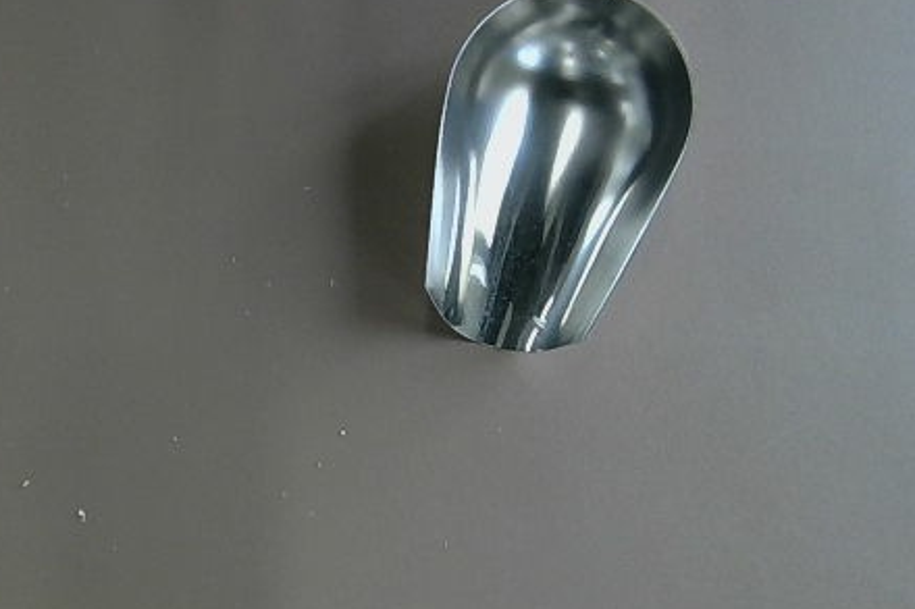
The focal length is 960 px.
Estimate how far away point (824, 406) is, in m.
0.399
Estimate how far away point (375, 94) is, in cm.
42.3
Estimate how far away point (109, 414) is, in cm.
40.5
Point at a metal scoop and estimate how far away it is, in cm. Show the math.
Position in the image: (568, 92)
Endpoints: (465, 41), (688, 73)
Size in the image = sqrt((688 - 465)**2 + (73 - 41)**2) = 225 px
Actual size ~ 8.7 cm
Depth = focal length * actual size / size in the image = 960 * 8.7 / 225 = 37.1 cm
